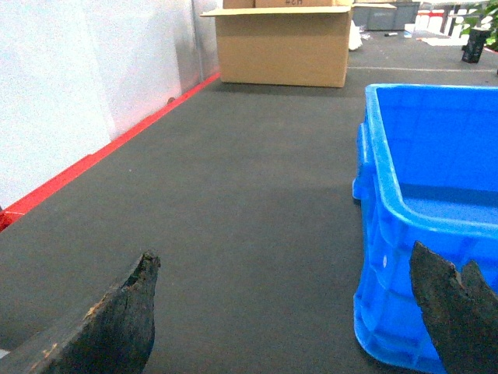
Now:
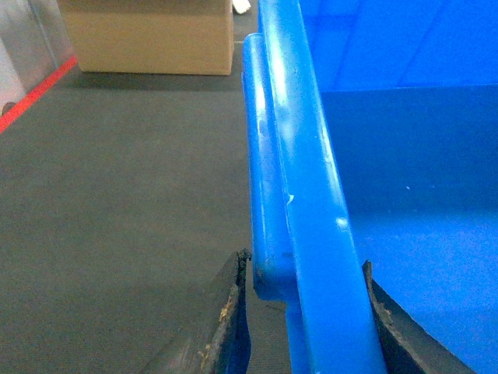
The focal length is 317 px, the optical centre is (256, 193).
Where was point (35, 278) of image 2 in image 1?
[195, 184]
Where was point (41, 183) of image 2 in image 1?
[196, 139]
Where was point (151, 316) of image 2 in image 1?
[279, 213]
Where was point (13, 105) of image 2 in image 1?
[174, 99]
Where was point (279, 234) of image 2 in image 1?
moved
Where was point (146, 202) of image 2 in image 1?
[273, 155]
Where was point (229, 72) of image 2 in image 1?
[342, 85]
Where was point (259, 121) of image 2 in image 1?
moved
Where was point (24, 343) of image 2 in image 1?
[191, 213]
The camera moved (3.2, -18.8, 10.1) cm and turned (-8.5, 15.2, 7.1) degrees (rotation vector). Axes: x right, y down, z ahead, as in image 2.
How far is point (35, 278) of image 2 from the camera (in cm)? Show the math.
Same point in image 1: (195, 184)
Lens distortion: small
Corrected for the turn = (195, 184) rotated by (8.5, -15.2, -7.1) degrees = (95, 147)
Disparity in y = 147 − 278 = -131 px
Pixels from centre = 147 − 193 = -46 px
Depth = (focal length × move down − pixels from centre × move ahead) / disparity = (317 × (-18.8) − (-46) × 10.1) / (-131) = (-5959.6 − (-464.6)) / (-131) = -5495 / (-131) = 41.9 cm
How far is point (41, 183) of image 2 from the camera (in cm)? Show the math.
Same point in image 1: (196, 139)
Lens distortion: small
Corrected for the turn = (196, 139) rotated by (8.5, -15.2, -7.1) degrees = (87, 96)
Disparity in y = 96 − 183 = -87 px
Pixels from centre = 96 − 193 = -97 px
Depth = (focal length × move down − pixels from centre × move ahead) / disparity = (317 × (-18.8) − (-97) × 10.1) / (-87) = (-5959.6 − (-979.7)) / (-87) = -4979.9 / (-87) = 57.2 cm
